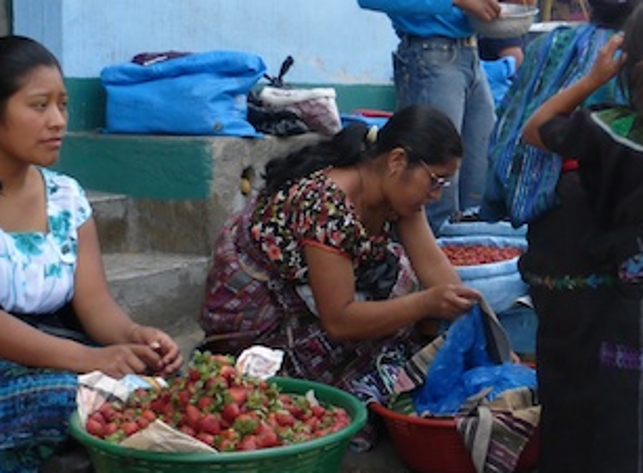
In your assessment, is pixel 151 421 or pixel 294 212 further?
pixel 294 212

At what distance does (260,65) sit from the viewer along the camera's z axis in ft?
19.0

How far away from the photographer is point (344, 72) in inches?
287

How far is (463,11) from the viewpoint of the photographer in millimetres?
5152

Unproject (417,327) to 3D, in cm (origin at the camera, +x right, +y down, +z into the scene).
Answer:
(33, 31, 466)

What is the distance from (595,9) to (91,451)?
5.62 ft

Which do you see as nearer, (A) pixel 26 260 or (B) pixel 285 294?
(A) pixel 26 260

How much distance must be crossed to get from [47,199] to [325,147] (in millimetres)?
1013

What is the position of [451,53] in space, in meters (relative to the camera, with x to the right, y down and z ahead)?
(0.52, -0.74, 5.45)

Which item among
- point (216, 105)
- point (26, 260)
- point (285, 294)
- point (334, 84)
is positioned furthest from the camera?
point (334, 84)

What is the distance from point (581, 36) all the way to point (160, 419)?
154cm

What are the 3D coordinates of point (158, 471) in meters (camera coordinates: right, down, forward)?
(-0.33, 0.48, 2.81)

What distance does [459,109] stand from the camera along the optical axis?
5.47 m

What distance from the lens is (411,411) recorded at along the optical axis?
14.0 ft

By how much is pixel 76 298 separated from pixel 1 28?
6.99 ft

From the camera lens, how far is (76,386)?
339 centimetres

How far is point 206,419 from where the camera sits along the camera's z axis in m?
2.97

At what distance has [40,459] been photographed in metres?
3.50

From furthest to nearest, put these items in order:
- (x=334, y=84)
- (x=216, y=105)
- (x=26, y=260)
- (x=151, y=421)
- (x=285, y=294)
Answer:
1. (x=334, y=84)
2. (x=216, y=105)
3. (x=285, y=294)
4. (x=26, y=260)
5. (x=151, y=421)

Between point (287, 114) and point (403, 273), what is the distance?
1521 mm

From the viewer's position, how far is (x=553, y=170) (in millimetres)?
3608

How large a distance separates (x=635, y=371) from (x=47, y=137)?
1586 mm

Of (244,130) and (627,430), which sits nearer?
(627,430)
